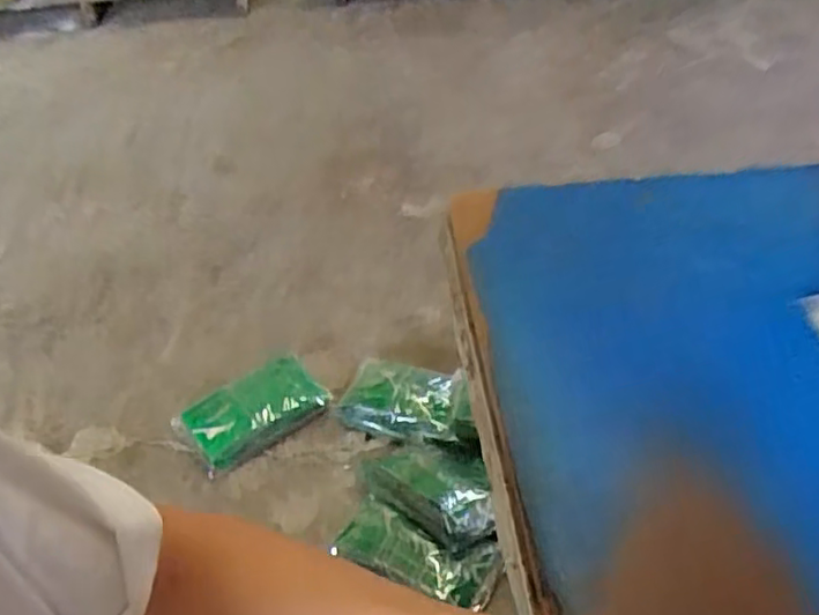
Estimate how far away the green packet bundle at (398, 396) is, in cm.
154.3
